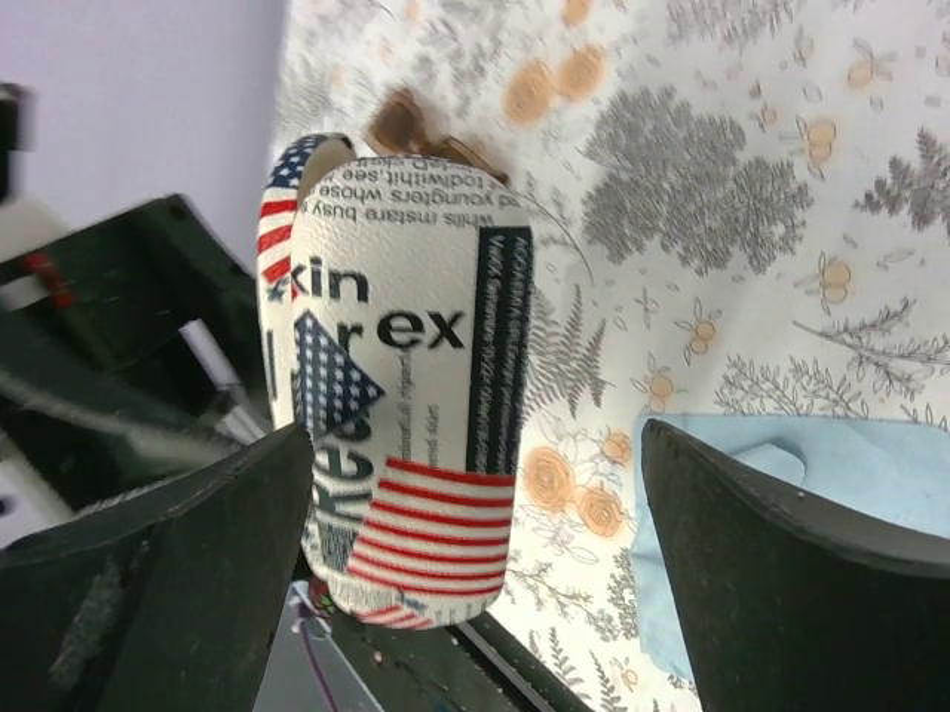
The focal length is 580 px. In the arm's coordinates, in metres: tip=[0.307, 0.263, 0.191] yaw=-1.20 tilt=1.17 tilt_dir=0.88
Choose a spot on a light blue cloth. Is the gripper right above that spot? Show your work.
Light blue cloth: pixel (885, 470)
Going straight down, the gripper lands at: (489, 436)
Gap right in the picture: about 0.045 m
Gap up in the picture: about -0.020 m
Picture right, in the arm's axes = (cos(yaw), sin(yaw)) = (cos(-1.20), sin(-1.20)) = (0.362, -0.932)
Picture up, in the arm's axes = (-sin(yaw), cos(yaw)) = (0.932, 0.362)
Move = gap right * picture right + gap up * picture up = 0.045 * (0.362, -0.932) + (-0.020) * (0.932, 0.362) = (-0.002, -0.049) m
Goal = tip + move = (0.307, 0.263) + (-0.002, -0.049) = (0.305, 0.214) m
Distance to move = sqrt((-0.002)^2 + (-0.049)^2) = 0.049 m
Lined up (within 0.02 m)? 0.049 >= 0.02, so no
